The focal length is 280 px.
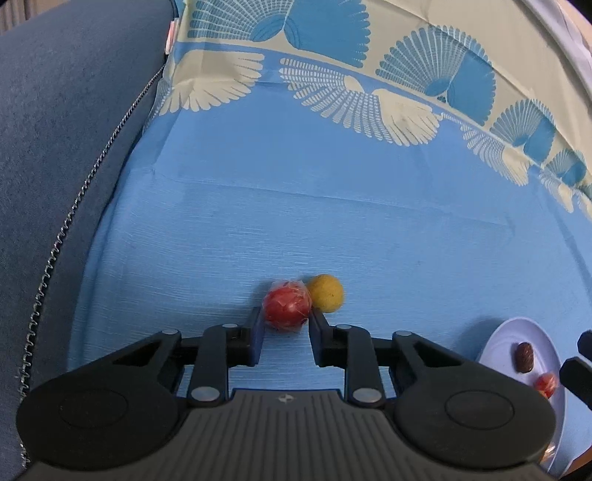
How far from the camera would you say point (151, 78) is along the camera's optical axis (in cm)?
25.3

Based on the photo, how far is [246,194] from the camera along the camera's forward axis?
233mm

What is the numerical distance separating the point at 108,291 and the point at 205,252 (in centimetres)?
7.7

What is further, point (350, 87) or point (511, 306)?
point (350, 87)

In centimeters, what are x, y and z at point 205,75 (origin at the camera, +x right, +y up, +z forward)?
(-11.8, 24.5, 32.4)

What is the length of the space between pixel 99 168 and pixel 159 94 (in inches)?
6.49

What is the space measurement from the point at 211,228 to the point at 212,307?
0.209ft

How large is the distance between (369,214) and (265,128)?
0.493 ft

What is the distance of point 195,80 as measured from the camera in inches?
12.66

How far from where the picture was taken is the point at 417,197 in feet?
0.92

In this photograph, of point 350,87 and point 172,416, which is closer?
point 172,416

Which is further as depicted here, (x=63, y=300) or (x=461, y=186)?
(x=461, y=186)

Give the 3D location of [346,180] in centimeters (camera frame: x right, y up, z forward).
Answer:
(5.9, 6.8, 26.9)

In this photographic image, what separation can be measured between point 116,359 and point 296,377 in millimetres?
123

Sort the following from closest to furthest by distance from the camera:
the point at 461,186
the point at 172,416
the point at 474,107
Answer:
the point at 172,416 < the point at 461,186 < the point at 474,107

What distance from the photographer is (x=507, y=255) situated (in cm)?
27.2

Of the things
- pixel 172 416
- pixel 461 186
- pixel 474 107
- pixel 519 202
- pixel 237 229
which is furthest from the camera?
pixel 474 107

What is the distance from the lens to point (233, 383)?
0.509ft

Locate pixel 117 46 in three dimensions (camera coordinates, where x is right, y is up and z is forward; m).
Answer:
(-0.149, 0.175, 0.156)

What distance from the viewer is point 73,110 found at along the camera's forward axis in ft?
0.41

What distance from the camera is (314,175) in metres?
0.26

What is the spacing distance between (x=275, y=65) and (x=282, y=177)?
21.7 cm

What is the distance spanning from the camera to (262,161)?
0.850 ft
